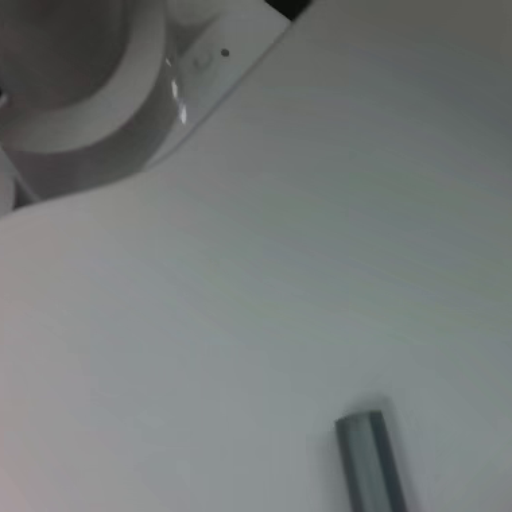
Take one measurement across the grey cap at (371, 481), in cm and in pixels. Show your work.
Actual size ≈ 1.3 cm
Edges: (348, 487), (398, 476)
Size in the image = sqrt((398 - 348)^2 + (487 - 476)^2) = 51 px
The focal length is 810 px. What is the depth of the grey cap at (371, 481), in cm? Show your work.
Depth = focal length * actual size / size in the image = 810 * 1.3 / 51 = 20.6 cm
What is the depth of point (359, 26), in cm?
23.6
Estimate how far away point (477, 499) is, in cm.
20.9
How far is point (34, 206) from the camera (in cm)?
21.4
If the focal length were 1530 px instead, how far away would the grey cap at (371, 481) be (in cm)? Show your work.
Depth = focal length * actual size / size in the image = 1530 * 1.3 / 51 = 39.0 cm
